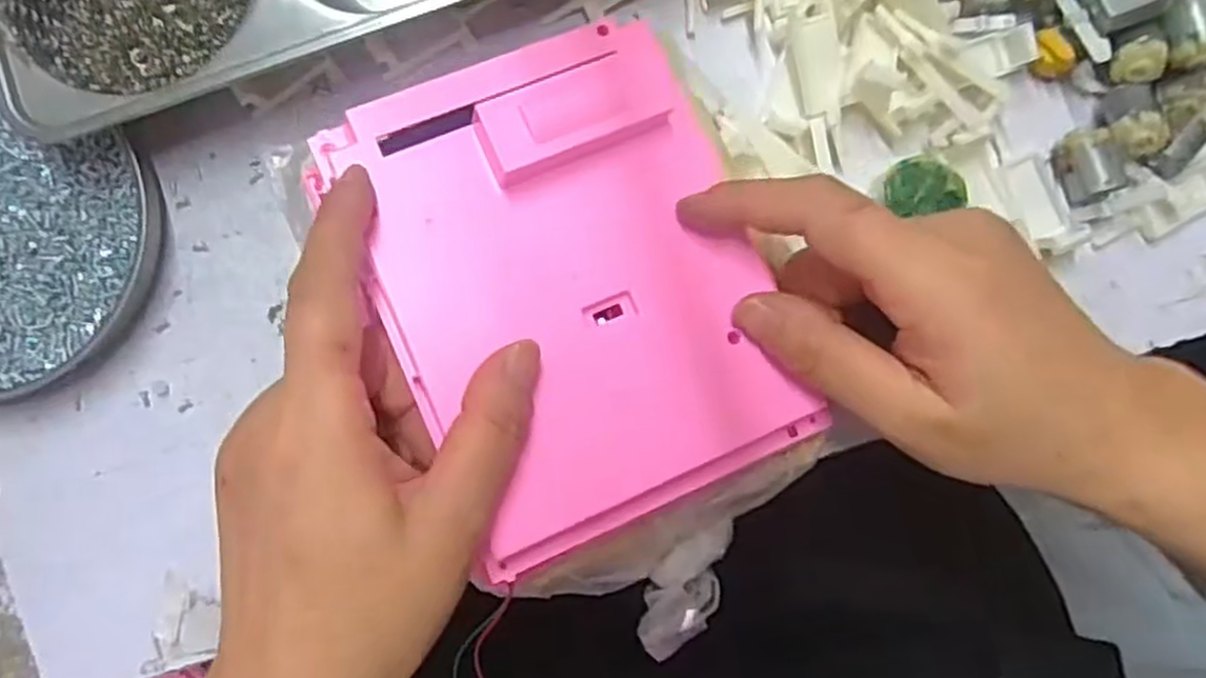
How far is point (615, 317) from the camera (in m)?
0.24
